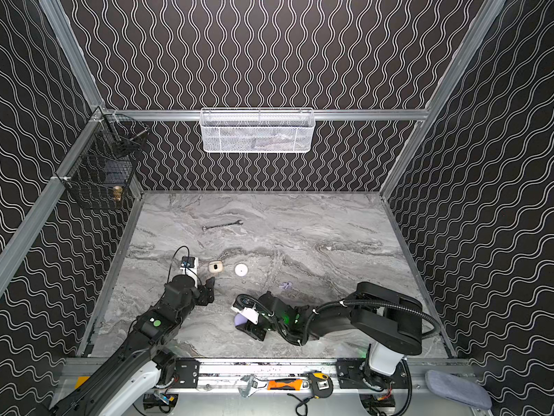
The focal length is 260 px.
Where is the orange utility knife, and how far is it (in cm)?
(297, 384), 73.5 cm
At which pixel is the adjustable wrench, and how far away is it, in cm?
(245, 384), 73.8 cm
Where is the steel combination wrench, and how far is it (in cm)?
(237, 221), 111.8 cm
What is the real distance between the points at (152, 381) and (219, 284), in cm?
37.4
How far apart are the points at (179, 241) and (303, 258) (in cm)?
50.4
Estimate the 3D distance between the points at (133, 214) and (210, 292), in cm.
67.5
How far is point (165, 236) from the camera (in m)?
1.075
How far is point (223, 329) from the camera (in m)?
0.847
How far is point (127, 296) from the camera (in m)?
0.911
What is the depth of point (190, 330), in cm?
84.9
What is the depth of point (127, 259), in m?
1.009
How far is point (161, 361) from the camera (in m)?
0.647
